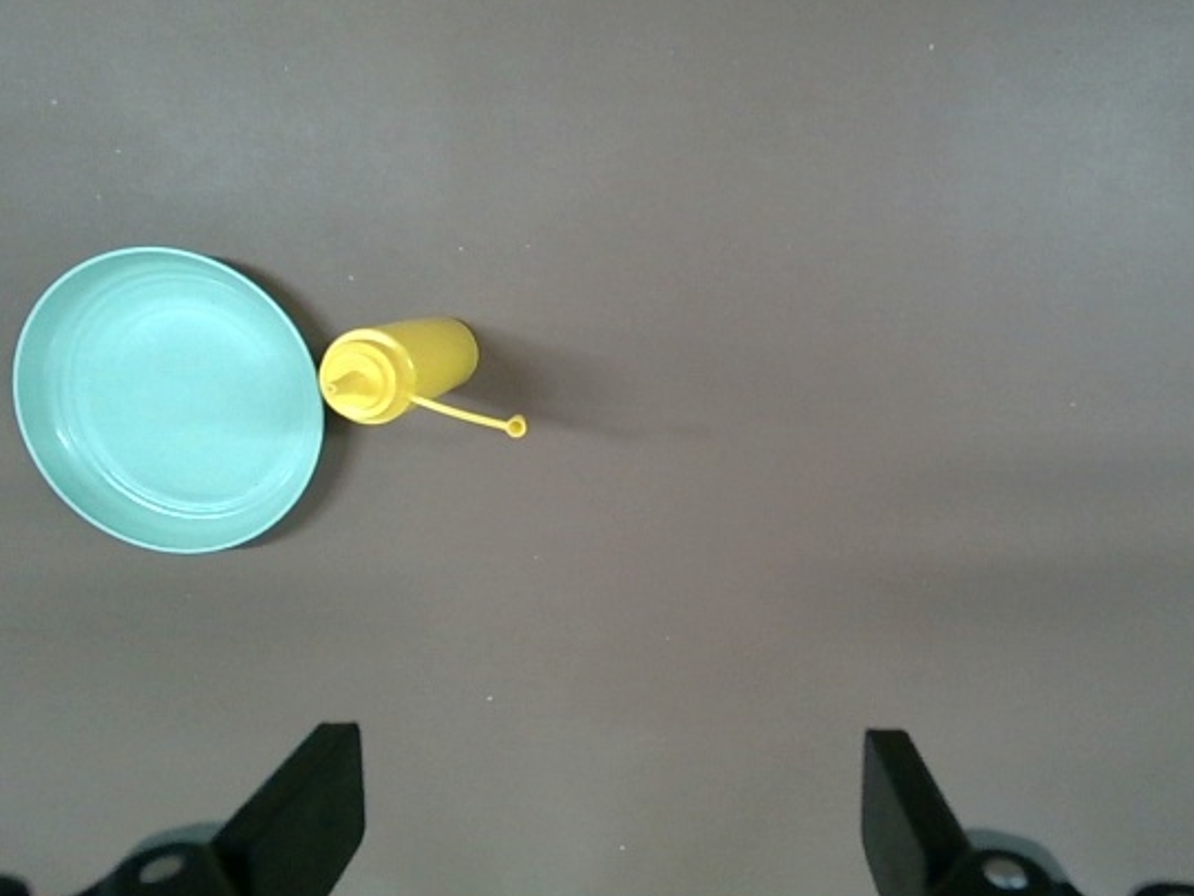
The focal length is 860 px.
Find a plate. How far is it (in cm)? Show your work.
Position in the image: (168, 404)
Edges: (167, 250), (167, 550)
Size in pixels = 550 - 250 = 300 px
Physical size ≈ 19.6 cm
Distance from the camera = focal length × physical size / size in pixels = 860 × 19.6 / 300 = 56.2 cm
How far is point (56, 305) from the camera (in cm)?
53.7
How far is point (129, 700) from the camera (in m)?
0.612
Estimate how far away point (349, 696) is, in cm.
60.8
